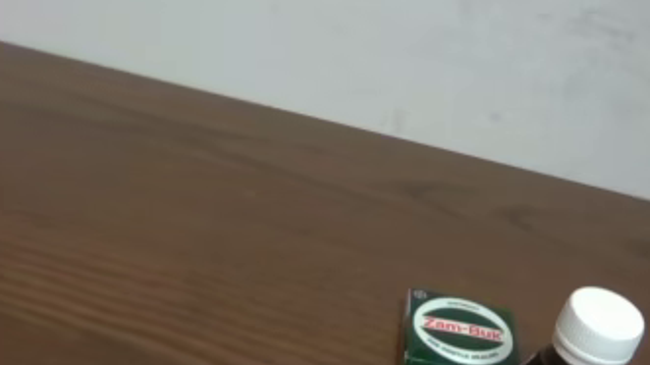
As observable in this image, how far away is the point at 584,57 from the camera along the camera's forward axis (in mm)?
551

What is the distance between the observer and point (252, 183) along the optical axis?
0.51 meters

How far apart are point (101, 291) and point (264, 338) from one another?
97 millimetres

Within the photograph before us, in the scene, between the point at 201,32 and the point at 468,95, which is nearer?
the point at 468,95

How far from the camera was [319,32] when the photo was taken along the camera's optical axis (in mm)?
601

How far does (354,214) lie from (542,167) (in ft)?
0.73

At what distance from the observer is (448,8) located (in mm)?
563

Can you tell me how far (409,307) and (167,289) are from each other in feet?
0.46

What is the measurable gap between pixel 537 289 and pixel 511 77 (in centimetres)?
22.4

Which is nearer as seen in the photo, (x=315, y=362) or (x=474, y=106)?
(x=315, y=362)

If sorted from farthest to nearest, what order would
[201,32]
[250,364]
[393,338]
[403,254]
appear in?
[201,32] > [403,254] > [393,338] > [250,364]

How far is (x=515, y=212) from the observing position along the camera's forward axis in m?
0.52

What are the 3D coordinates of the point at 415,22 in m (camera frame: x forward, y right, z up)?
(0.575, 0.081, 0.140)

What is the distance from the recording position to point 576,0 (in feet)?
1.75

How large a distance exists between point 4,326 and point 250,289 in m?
0.13

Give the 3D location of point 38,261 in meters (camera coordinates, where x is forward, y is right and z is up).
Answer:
(0.385, -0.166, -0.047)

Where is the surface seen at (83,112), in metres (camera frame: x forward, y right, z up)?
(0.570, -0.203, 0.058)

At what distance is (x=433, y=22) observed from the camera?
0.57 metres

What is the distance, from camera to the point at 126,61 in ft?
2.17

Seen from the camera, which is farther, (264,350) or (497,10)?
(497,10)

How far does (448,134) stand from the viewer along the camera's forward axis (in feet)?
2.00

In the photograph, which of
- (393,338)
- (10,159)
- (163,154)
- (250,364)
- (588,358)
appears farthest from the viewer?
(163,154)

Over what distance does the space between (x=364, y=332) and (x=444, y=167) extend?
25.4 cm
